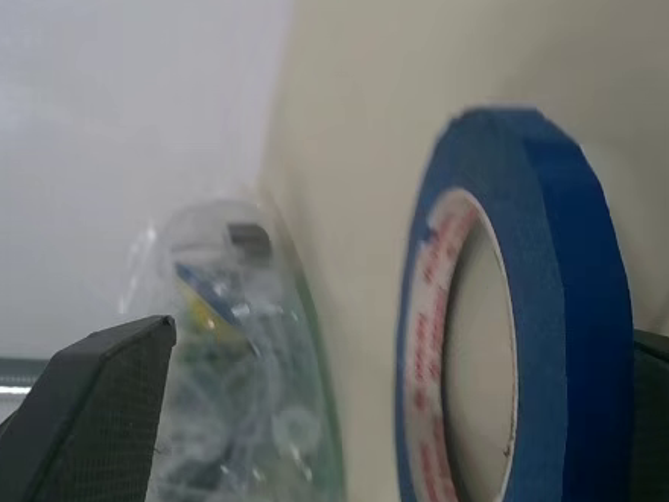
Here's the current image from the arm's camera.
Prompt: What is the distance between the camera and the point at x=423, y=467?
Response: 0.157 m

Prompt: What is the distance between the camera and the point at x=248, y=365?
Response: 0.288 m

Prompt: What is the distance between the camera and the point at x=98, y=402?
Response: 0.069 m

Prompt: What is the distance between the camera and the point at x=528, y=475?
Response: 0.081 m

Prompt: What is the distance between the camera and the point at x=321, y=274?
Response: 0.332 m

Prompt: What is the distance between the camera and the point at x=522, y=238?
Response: 0.088 m

